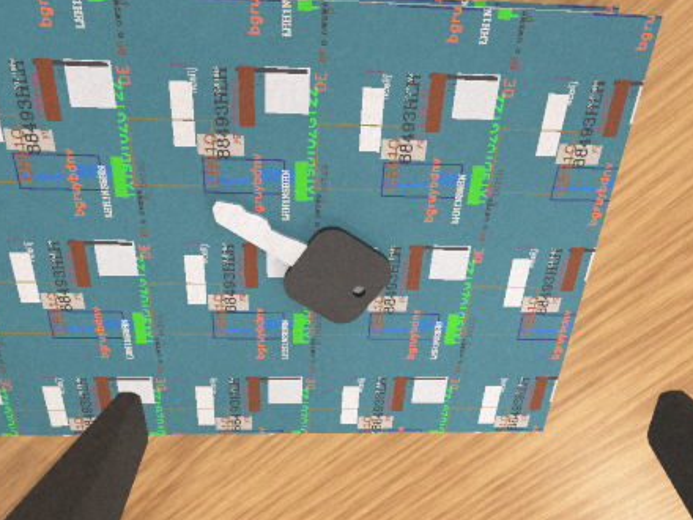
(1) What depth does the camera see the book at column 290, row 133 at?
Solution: 16.2 centimetres
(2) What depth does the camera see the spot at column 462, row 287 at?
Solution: 18.9 centimetres
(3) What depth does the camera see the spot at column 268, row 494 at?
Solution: 26.0 centimetres
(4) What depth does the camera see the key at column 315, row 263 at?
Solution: 17.8 centimetres
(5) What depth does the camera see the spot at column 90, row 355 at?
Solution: 19.0 centimetres
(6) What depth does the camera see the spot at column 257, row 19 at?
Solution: 14.8 centimetres
